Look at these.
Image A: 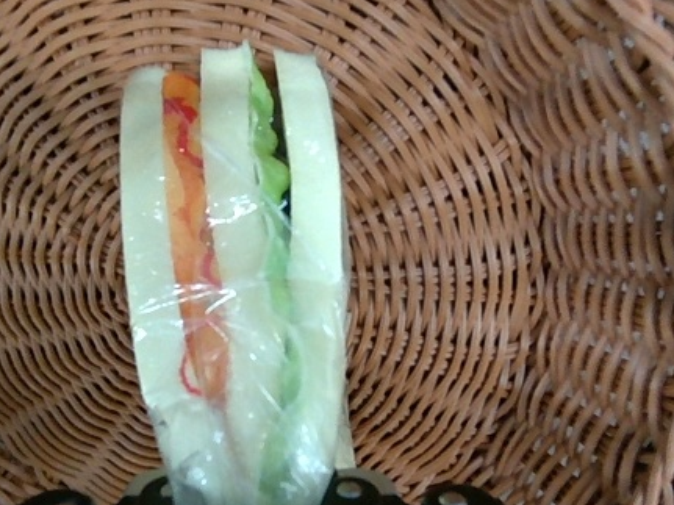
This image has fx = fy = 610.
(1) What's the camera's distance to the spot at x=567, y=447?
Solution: about 18.0 cm
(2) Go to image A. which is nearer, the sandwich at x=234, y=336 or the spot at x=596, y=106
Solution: the sandwich at x=234, y=336
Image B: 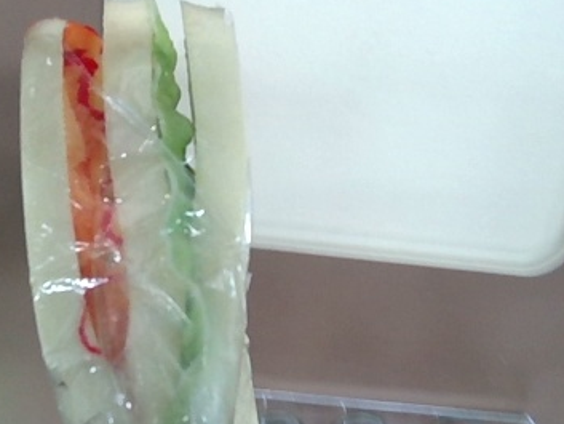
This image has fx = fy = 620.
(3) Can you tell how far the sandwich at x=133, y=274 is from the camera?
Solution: about 12.1 cm
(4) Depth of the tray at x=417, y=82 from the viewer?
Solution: about 47.0 cm
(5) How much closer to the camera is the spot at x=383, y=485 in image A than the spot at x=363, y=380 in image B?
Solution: 44.7 cm
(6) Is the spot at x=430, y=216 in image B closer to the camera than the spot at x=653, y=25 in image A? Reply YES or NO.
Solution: NO
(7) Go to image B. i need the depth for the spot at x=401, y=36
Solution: about 45.7 cm
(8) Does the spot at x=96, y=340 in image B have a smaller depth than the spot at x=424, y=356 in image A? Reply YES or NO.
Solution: YES
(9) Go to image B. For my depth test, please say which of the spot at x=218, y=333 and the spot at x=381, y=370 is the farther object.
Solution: the spot at x=381, y=370
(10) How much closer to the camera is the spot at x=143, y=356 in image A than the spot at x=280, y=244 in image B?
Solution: 39.4 cm
